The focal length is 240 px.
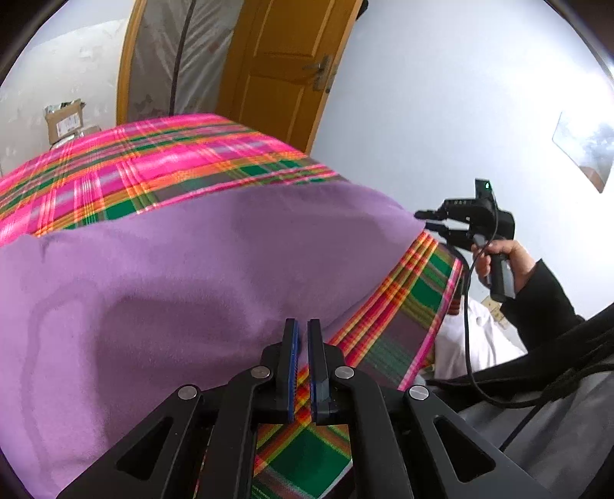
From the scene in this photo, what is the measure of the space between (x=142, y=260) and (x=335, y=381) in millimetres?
159

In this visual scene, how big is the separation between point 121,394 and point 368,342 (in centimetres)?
17.5

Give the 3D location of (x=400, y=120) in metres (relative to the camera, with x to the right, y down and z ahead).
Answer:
(0.474, -0.716, 0.960)

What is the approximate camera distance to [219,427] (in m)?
0.051

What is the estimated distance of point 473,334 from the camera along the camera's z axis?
0.475m

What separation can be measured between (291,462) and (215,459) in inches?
3.48

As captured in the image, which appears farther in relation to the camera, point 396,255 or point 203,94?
point 203,94

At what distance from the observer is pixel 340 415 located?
0.065 metres

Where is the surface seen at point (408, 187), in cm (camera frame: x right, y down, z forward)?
(53.1, -39.4, 110.4)

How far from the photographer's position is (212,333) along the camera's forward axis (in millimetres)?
139

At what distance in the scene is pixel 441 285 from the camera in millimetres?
249

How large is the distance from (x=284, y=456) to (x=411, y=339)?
0.455 ft

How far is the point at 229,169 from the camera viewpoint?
1.035 ft

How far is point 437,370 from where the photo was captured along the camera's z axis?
1.504 ft

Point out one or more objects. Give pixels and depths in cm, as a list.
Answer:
- plaid-covered worktop (154,161): 28.7 cm

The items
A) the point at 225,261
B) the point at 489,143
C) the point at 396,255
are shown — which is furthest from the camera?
the point at 489,143

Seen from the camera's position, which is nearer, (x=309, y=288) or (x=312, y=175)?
(x=309, y=288)

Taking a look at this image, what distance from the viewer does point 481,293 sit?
1.060m
